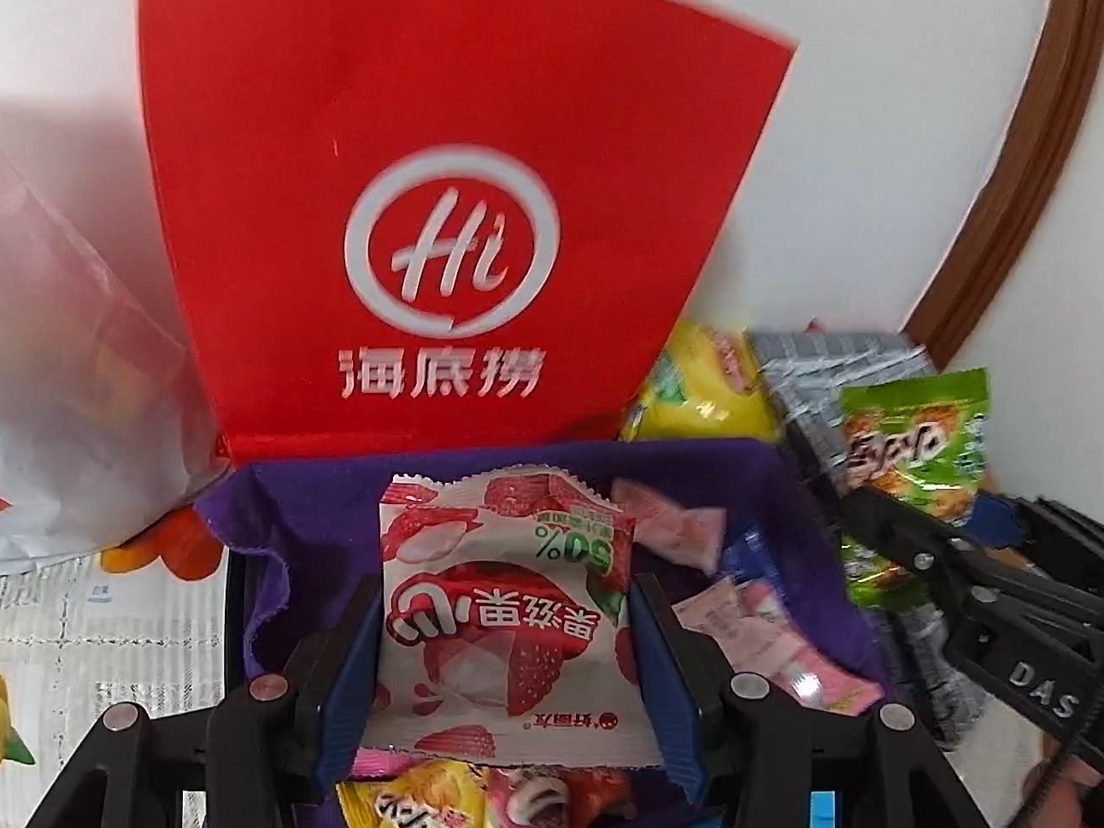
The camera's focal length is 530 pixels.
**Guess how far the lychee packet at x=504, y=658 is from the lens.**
It's about 3.8 in away.

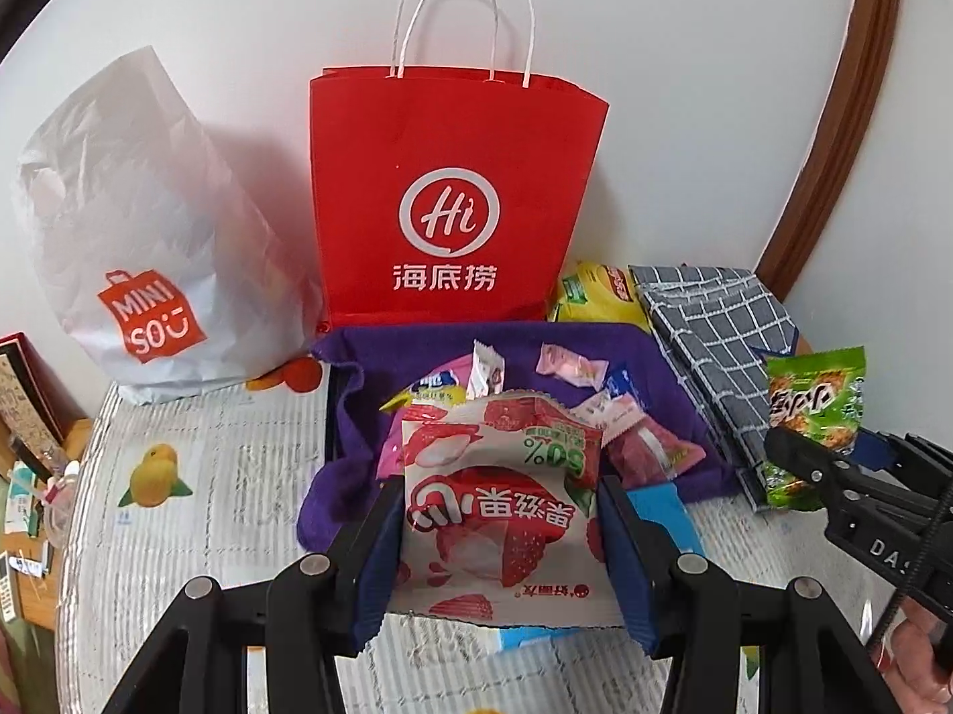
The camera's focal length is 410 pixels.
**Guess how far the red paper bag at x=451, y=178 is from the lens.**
It's about 11.6 in away.

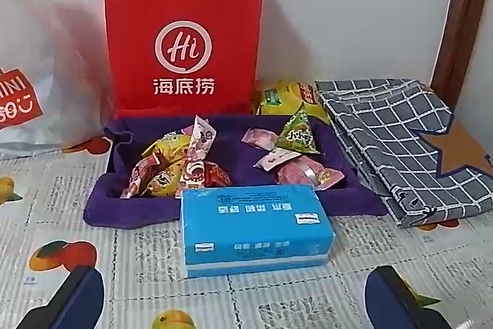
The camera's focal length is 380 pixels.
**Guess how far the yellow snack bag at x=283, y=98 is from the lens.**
It's about 25.6 in away.

